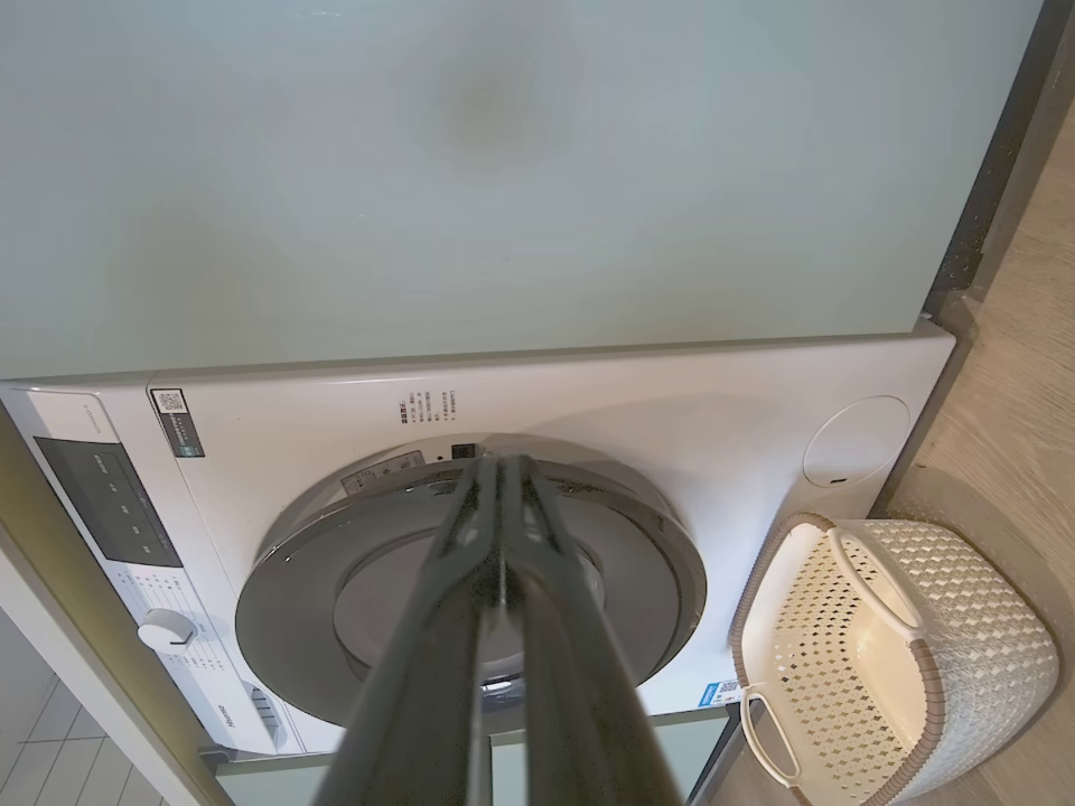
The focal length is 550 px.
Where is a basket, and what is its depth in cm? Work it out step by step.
Location: (895, 695)
Opposite edges: (735, 659), (1057, 659)
Size in pixels = 1057 - 735 = 322 px
Real size: about 31.9 cm
Distance = focal length * real size / size in pixels = 550 * 31.9 / 322 = 54.5 cm
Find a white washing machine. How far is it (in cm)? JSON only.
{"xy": [253, 483], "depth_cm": 46.1}
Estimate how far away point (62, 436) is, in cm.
43.7
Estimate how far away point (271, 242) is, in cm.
36.0
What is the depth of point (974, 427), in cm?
49.6
